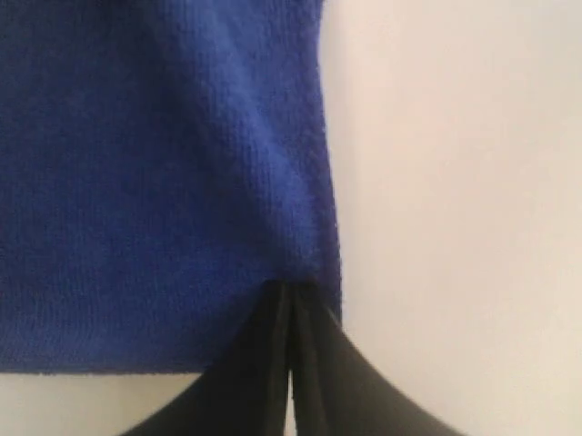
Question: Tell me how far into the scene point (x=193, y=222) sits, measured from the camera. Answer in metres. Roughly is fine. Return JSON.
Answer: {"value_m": 0.11}

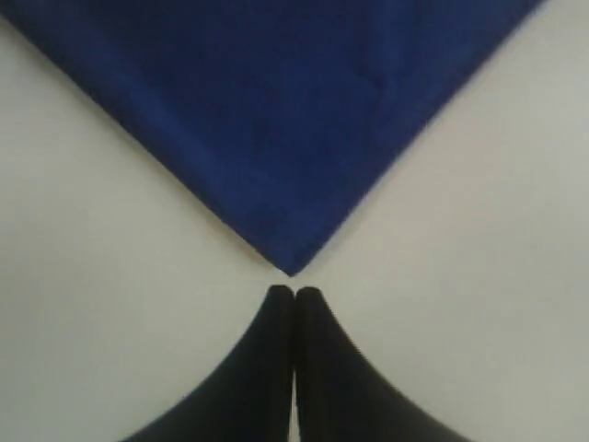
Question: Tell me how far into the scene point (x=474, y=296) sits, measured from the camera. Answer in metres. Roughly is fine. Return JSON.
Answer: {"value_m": 0.22}

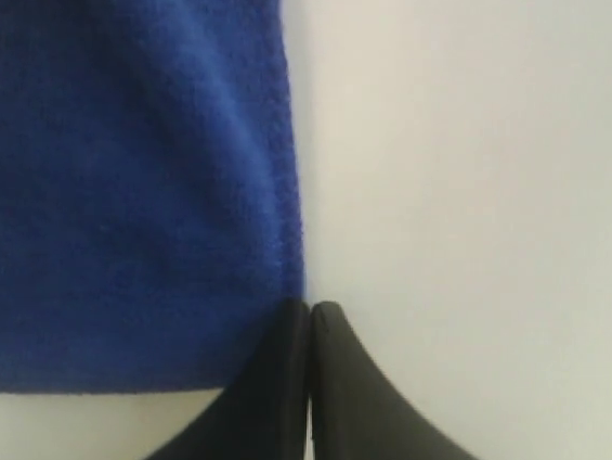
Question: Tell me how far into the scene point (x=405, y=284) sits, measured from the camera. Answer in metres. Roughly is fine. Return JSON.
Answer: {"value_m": 0.13}

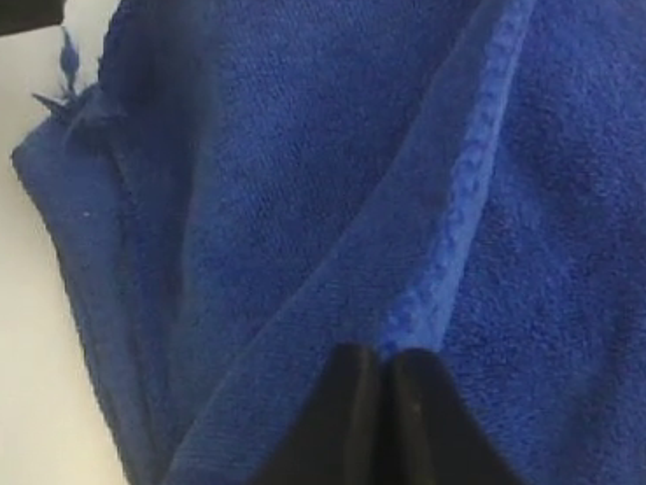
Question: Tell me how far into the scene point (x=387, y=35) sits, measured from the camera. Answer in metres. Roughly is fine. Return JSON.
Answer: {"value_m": 0.18}

